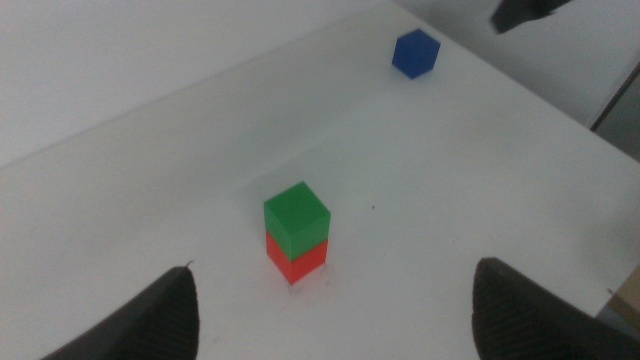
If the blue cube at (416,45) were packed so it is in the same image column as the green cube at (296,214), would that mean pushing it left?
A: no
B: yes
B
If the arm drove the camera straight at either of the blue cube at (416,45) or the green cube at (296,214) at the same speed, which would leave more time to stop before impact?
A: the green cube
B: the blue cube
B
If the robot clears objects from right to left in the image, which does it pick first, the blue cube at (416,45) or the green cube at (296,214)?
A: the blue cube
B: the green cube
A
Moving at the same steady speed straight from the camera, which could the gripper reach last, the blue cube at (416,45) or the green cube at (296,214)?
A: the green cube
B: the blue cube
B
